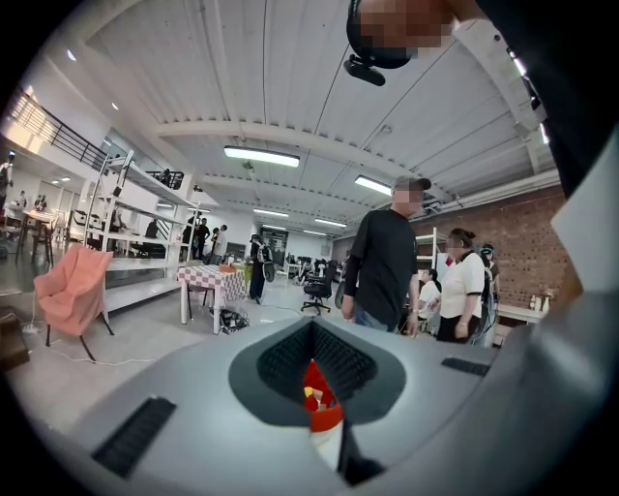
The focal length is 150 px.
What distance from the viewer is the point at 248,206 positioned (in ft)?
15.263

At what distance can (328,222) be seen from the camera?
4737 millimetres

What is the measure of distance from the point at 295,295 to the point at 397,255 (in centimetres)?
337.2

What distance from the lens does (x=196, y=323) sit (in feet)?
4.975

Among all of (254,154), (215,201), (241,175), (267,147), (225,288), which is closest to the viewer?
(225,288)

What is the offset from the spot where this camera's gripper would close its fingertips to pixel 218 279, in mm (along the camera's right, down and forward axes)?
(-1050, 317, 1358)

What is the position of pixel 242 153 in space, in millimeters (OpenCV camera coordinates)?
(-985, -1352, 1790)

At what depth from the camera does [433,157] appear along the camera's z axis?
1.610 meters

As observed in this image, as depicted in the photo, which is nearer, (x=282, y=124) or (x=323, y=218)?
(x=282, y=124)

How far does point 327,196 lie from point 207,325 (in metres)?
3.665

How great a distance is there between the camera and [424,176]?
6.961 feet

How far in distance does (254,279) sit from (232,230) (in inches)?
100.42

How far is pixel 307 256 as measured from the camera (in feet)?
15.991

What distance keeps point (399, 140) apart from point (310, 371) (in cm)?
249.7

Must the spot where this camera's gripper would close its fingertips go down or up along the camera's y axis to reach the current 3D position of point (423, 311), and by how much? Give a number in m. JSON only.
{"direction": "down", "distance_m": 0.781}

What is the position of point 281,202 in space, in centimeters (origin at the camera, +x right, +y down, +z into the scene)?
(-91.2, -140.9, 452.4)

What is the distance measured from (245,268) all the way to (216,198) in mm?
2721

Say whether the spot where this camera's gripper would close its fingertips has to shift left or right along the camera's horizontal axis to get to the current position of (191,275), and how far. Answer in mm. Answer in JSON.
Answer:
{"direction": "left", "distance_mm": 1422}

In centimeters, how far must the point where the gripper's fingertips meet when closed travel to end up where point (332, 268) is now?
298.8

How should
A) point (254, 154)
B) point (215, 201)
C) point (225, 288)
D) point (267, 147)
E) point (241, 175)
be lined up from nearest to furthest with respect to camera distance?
point (225, 288)
point (254, 154)
point (267, 147)
point (241, 175)
point (215, 201)

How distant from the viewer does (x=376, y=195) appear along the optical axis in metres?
3.241

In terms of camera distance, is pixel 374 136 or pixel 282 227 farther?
pixel 282 227

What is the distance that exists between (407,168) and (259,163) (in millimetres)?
2744

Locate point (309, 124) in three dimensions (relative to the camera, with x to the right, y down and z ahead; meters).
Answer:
(-0.018, -1.619, 1.597)

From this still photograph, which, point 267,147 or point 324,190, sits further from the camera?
point 324,190

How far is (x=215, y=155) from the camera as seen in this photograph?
2.303m

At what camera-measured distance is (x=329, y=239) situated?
509.9cm
